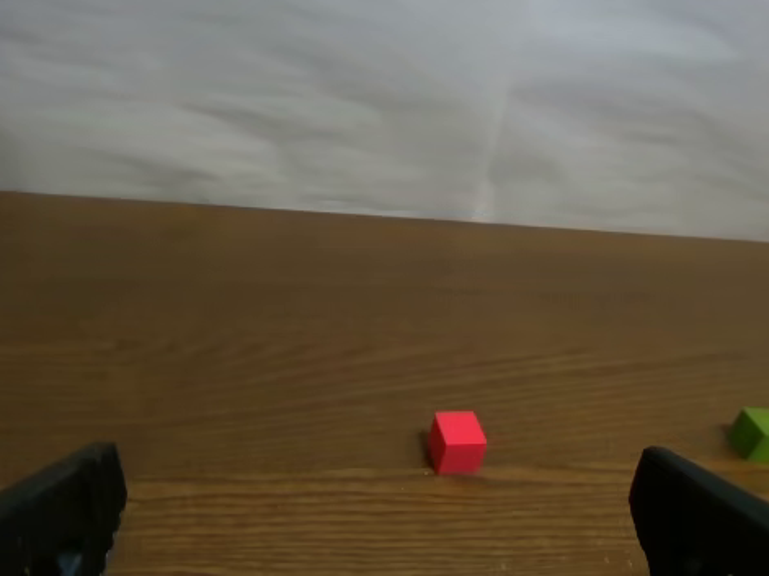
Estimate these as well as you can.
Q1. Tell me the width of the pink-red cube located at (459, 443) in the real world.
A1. about 1.4 in

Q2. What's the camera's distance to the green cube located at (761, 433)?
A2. about 14.1 in

